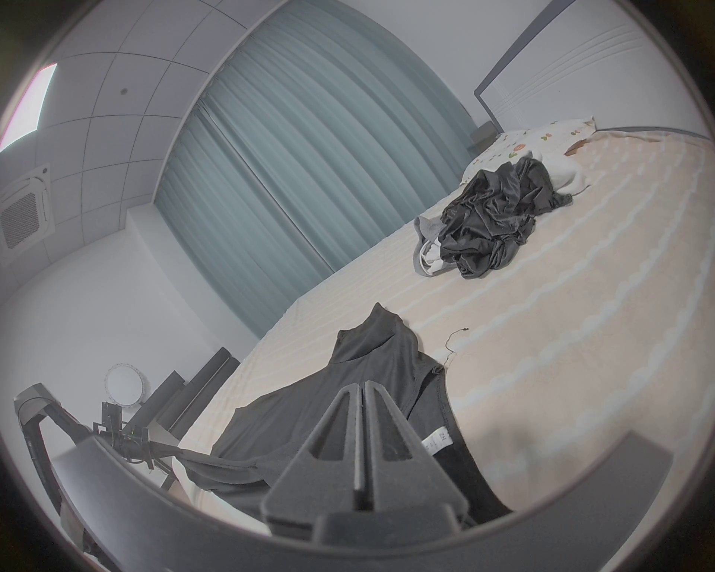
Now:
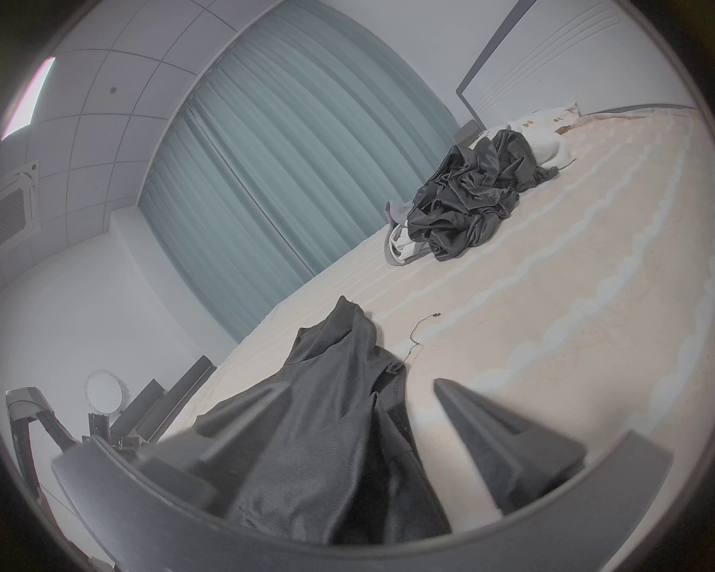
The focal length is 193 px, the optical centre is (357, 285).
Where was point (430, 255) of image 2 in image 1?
[456, 271]
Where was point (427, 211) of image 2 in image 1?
[457, 237]
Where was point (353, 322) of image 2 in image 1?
[395, 329]
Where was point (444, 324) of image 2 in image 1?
[471, 337]
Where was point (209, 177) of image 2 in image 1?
[227, 175]
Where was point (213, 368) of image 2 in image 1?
[234, 359]
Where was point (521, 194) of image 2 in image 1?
[537, 219]
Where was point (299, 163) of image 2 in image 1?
[318, 162]
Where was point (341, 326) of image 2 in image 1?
[383, 332]
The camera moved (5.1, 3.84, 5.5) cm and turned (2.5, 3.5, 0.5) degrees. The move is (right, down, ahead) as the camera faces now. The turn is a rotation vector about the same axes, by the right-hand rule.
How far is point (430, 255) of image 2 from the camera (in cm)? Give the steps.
In image 1: (456, 271)
Lens distortion: small
Without the rotation = (456, 271) rotated by (-2.5, -3.5, -0.5) degrees = (441, 279)
Parallax in y = 279 − 255 = 24 px
Pixels from centre = 279 − 285 = -6 px
Depth = (focal length × move down − pixels from centre × move ahead) ÷ parallax = (193 × 3.84 − (-6) × 5.5) ÷ 24 = (741.12 − (-33)) ÷ 24 = 774.12 ÷ 24 = 32.3 cm
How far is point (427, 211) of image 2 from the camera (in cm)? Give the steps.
In image 1: (457, 237)
Lens distortion: too large to triangulate
Estimated depth ≈ 28.7 cm
